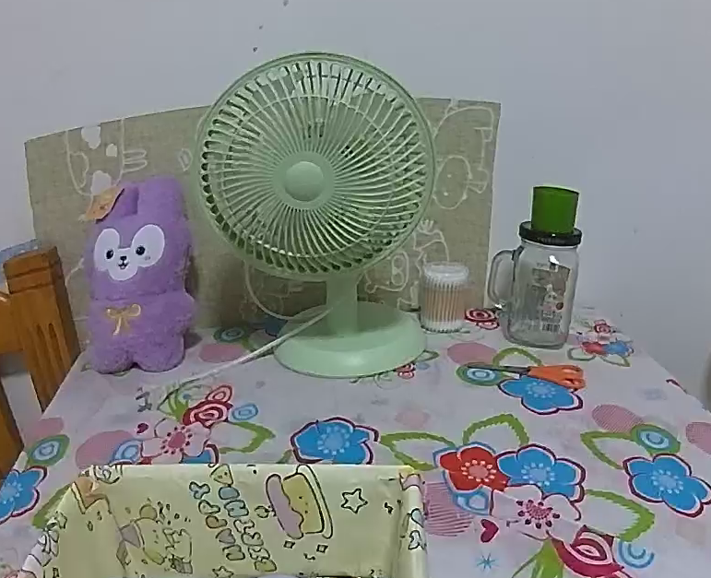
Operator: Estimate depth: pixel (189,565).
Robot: That's 30.3 centimeters.
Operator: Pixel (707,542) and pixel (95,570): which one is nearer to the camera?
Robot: Pixel (95,570), I think.
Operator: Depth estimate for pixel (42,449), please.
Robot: Depth: 48.6 centimeters.
